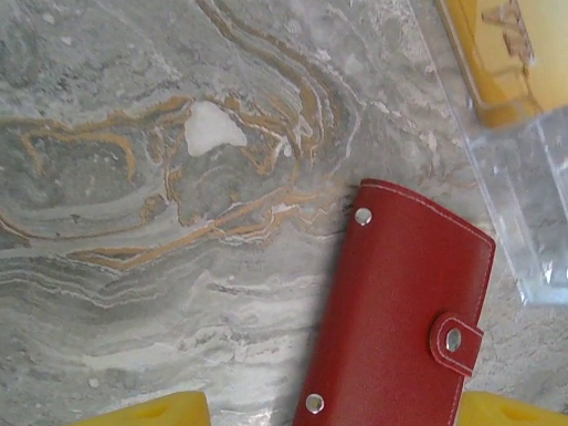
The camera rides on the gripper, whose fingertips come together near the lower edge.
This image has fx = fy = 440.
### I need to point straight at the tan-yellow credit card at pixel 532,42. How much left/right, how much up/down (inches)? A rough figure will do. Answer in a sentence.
To line the gripper up with the tan-yellow credit card at pixel 532,42, it should move 3 inches to the right and 3 inches up.

